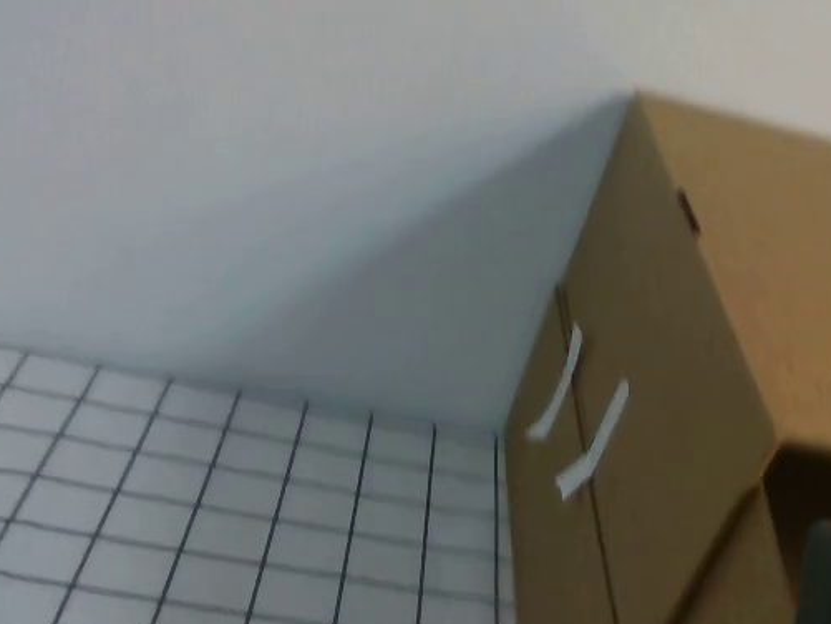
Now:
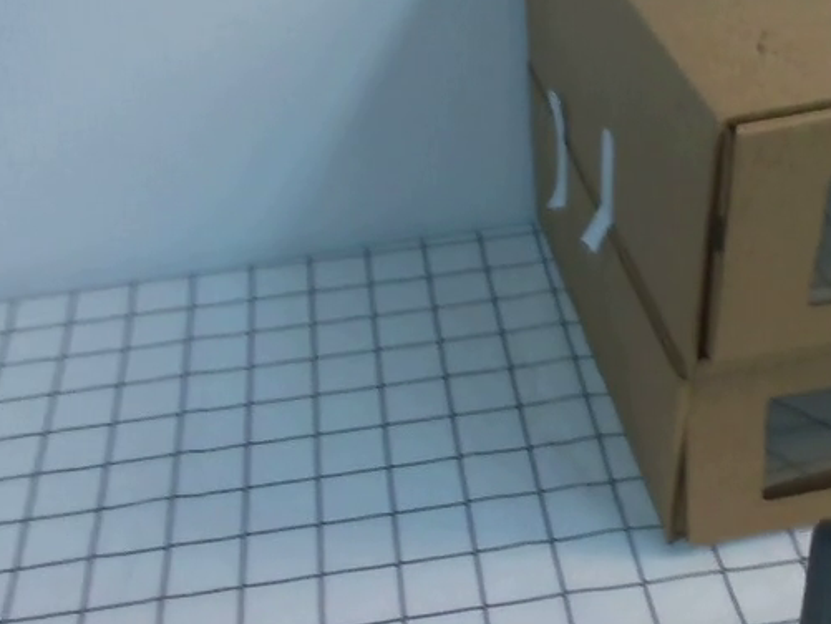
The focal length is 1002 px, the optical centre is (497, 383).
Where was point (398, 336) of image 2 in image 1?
[304, 512]
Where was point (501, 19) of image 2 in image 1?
[535, 219]
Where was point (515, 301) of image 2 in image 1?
[449, 515]
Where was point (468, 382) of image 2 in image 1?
[365, 592]
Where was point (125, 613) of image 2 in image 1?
out of view
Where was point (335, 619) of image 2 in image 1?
out of view
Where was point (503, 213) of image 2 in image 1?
[465, 412]
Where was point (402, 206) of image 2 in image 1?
[360, 369]
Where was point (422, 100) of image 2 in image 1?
[422, 269]
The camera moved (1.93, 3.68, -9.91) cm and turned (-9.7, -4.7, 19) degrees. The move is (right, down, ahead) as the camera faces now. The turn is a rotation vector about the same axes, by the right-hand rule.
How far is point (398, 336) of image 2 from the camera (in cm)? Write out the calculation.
Same point in image 1: (304, 512)
Lens distortion: small
Without the rotation = (304, 512) rotated by (9.7, 4.7, -19) degrees = (412, 385)
Parallax in y = 385 − 336 = 49 px
Pixels from centre = 385 − 383 = 2 px
Depth = (focal length × move down − pixels from centre × move ahead) ÷ parallax = (1002 × 3.68 − 2 × (-9.91)) ÷ 49 = (3687.36 − (-19.82)) ÷ 49 = 3707.18 ÷ 49 = 75.7 cm
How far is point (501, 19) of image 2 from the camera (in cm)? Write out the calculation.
Same point in image 1: (535, 219)
Lens distortion: small
Without the rotation = (535, 219) rotated by (9.7, 4.7, -19) degrees = (533, 22)
Parallax in x = 533 − 501 = 32 px
Pixels from centre = 533 − 497 = 36 px
Depth = (focal length × move right − pixels from centre × move ahead) ÷ parallax = (1002 × 1.93 − 36 × (-9.91)) ÷ 32 = (1933.86 − (-356.76)) ÷ 32 = 2290.62 ÷ 32 = 71.6 cm
